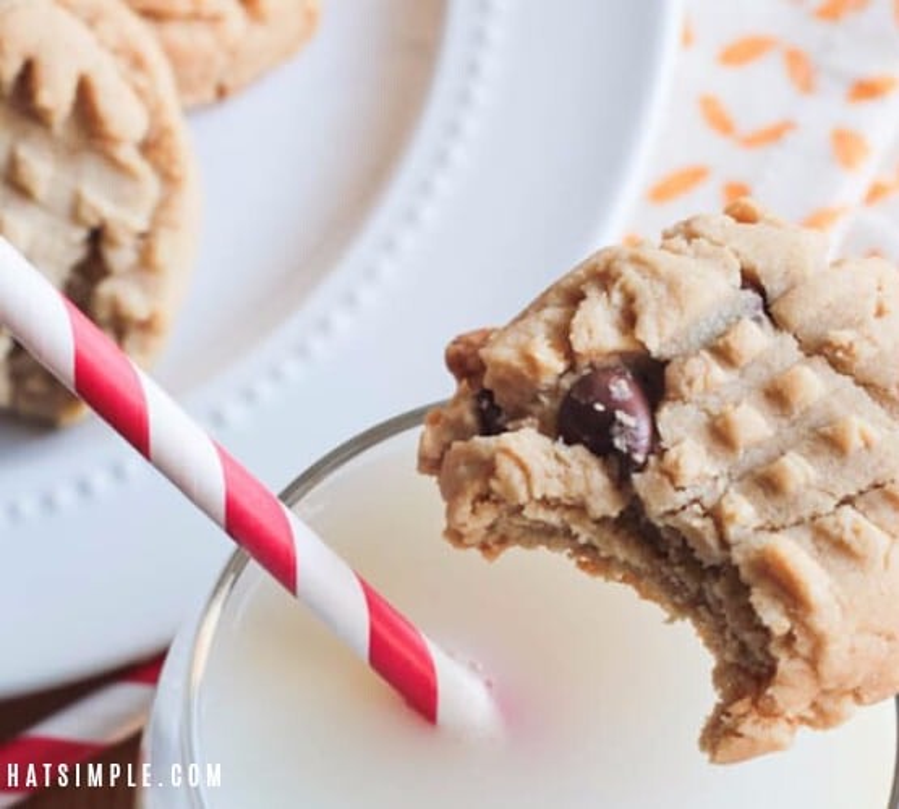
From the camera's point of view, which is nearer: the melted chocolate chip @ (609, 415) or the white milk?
The melted chocolate chip, it seems.

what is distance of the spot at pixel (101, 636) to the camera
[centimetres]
About 30.4 centimeters.

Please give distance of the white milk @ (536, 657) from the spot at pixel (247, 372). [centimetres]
Around 8.4 centimeters, point to point.

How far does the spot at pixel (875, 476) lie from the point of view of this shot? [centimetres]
22.0 centimeters or so.

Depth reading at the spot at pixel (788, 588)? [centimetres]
That's 21.6 centimeters.

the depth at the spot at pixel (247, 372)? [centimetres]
The camera is 32.4 centimeters from the spot at pixel (247, 372).

